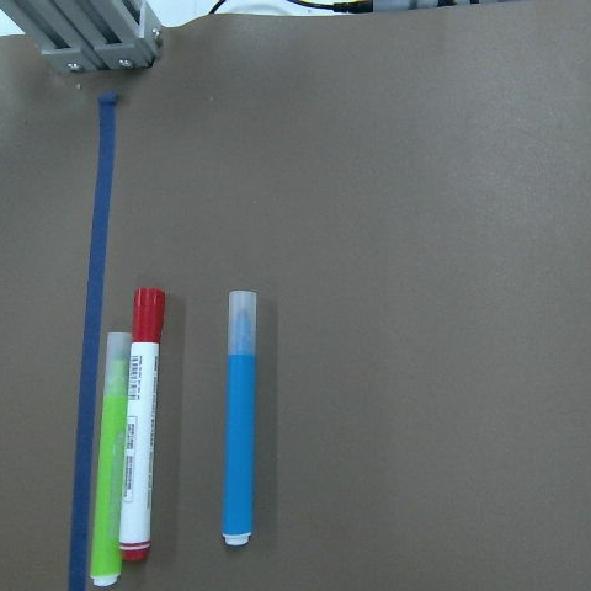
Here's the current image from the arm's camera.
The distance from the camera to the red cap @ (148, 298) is 323 mm.
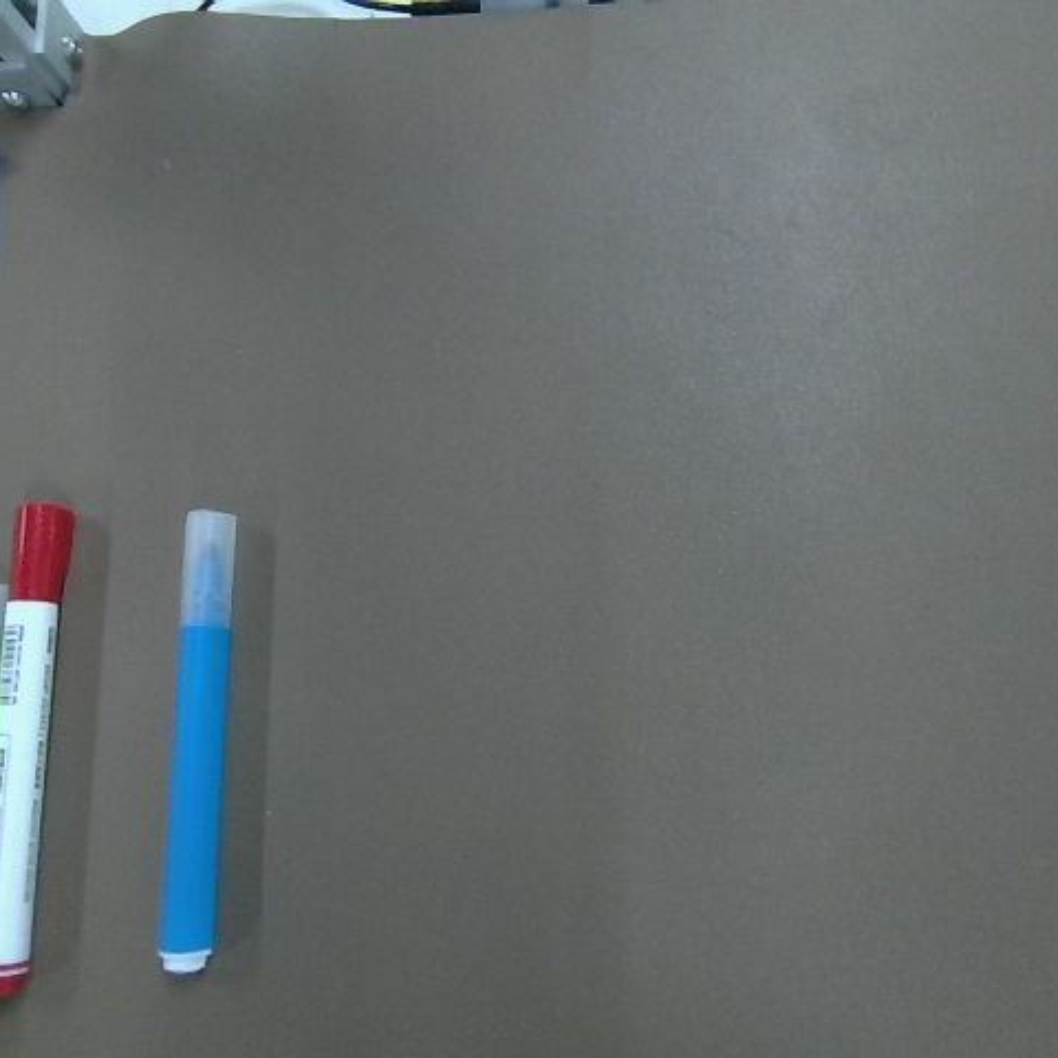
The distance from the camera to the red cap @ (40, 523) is 319 mm.
